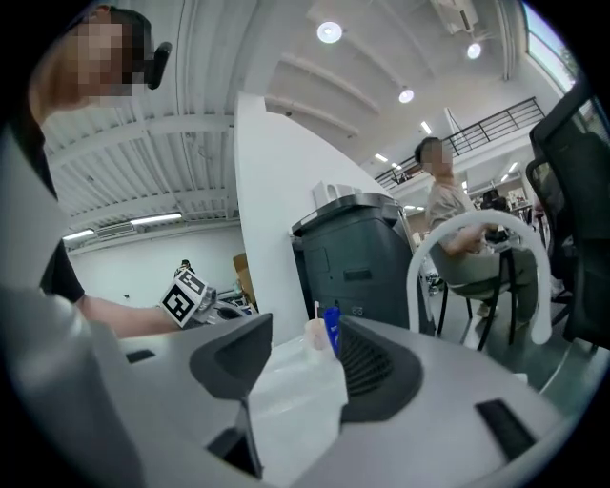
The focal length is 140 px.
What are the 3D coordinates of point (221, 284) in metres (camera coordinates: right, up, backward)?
(-2.236, -1.056, -3.339)

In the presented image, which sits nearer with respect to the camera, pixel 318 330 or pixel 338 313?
pixel 338 313

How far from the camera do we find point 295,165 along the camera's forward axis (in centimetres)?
206.1

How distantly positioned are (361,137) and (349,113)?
1261mm

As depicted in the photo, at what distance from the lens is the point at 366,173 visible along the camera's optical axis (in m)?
3.241

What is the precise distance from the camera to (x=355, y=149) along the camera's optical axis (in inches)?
214.77

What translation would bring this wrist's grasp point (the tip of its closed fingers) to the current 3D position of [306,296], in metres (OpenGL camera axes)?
(0.002, -0.266, -0.726)

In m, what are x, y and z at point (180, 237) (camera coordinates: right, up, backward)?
(-3.281, 0.163, -2.997)

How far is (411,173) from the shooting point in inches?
186.41

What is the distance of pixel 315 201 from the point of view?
2.123 m

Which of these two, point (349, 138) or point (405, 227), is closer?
point (405, 227)

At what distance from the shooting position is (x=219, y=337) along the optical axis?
62 mm

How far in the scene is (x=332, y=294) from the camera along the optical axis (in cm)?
68.0

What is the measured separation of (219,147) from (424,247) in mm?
2453

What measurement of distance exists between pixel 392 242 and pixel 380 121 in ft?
22.400

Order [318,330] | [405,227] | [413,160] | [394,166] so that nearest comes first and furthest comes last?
1. [318,330]
2. [405,227]
3. [413,160]
4. [394,166]

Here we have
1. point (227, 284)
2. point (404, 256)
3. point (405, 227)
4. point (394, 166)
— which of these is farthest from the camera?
point (394, 166)

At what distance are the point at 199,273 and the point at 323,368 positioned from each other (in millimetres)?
3908

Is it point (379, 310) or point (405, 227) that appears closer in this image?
point (379, 310)

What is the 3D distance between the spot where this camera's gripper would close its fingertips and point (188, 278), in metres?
0.256

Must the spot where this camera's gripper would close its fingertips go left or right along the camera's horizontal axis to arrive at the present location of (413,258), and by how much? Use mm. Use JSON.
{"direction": "right", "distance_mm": 165}

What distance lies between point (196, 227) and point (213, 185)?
154.6cm

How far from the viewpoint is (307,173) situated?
7.035ft

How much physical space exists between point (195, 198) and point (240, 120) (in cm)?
231.3

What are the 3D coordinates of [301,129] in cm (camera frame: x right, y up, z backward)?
(-11.3, 230.5, -241.5)

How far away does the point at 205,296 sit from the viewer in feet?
0.805

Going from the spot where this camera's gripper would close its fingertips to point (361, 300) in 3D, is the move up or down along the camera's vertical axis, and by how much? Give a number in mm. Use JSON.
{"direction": "down", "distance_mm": 182}
